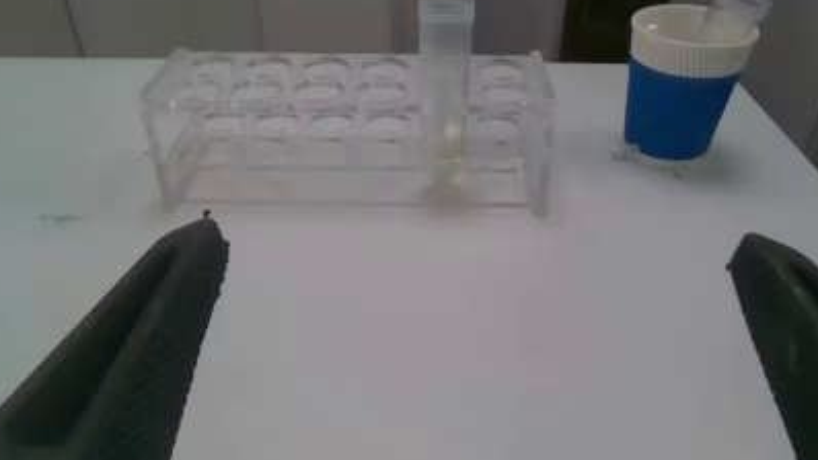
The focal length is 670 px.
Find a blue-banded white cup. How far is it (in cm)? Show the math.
Location: (685, 68)
Edges: (685, 159), (696, 7)
Size in the image = √((696 − 685)² + (159 − 7)²) = 152 px
Actual size ≈ 10.0 cm
Distance from the camera = focal length × actual size ÷ size in the image = 670 × 10.0 ÷ 152 = 44.1 cm
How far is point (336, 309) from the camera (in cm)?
34.4
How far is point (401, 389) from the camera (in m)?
0.303
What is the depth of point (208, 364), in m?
0.314
